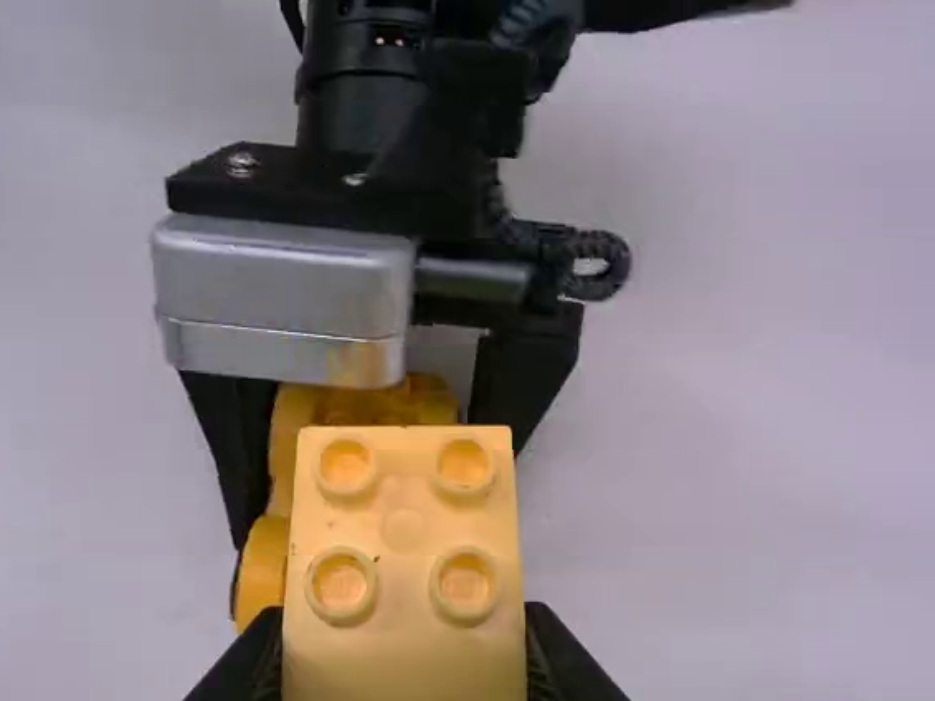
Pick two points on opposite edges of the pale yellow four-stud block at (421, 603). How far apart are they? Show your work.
True span ≈ 3.2 cm
Opposite edges: (284, 603), (522, 603)
Span in pixels = 522 − 284 = 238 px
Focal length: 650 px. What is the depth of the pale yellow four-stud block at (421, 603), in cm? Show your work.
Distance from the camera = focal length × true span / span in pixels = 650 × 3.2 / 238 = 8.7 cm
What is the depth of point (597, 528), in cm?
21.8
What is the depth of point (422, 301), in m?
0.153
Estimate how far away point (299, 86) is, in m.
0.176
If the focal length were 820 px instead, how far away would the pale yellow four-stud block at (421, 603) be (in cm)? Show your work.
Distance from the camera = focal length × true span / span in pixels = 820 × 3.2 / 238 = 11.0 cm
